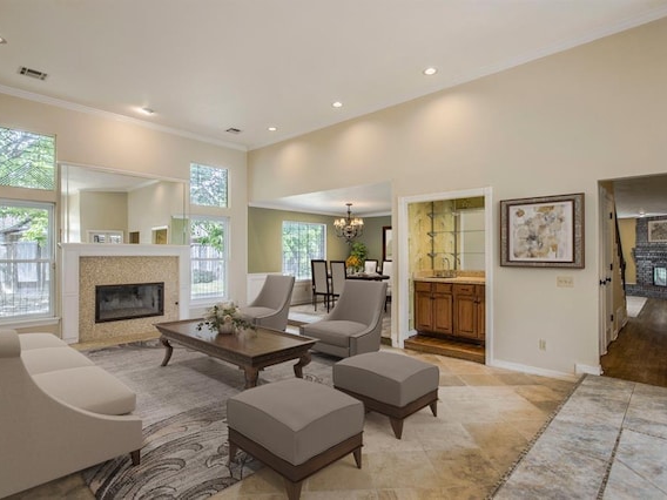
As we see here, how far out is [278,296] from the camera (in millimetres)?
5928

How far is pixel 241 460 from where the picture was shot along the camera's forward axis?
2481mm

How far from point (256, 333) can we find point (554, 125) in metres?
4.07

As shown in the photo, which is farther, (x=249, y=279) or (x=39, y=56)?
(x=249, y=279)

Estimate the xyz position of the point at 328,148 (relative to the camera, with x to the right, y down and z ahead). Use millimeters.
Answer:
(-84, -1768, 6478)

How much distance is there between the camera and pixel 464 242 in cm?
584

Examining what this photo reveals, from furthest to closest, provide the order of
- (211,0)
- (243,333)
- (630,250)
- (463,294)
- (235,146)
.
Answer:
(630,250) → (235,146) → (463,294) → (243,333) → (211,0)

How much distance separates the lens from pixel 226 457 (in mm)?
2527

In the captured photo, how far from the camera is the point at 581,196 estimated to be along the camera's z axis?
381 cm

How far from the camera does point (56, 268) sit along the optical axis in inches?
224

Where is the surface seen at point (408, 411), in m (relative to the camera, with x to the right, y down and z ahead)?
(0.56, 1.20, 2.74)

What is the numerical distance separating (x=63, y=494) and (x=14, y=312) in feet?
14.2

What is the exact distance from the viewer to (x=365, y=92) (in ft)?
17.2

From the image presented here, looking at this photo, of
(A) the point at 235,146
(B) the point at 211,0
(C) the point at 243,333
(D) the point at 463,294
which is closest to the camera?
(B) the point at 211,0

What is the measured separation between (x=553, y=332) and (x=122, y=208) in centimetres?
658

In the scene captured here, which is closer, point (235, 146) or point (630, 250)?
point (235, 146)

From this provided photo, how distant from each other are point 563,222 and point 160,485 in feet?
14.0

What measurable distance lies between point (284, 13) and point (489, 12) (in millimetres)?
1938

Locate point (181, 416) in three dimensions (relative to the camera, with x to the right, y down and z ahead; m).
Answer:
(-1.27, 1.39, 3.17)

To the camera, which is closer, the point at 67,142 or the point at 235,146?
the point at 67,142

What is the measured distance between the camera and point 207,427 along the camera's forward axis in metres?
2.96

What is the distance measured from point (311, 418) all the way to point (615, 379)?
336 centimetres

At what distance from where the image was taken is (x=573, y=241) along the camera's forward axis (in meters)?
3.88
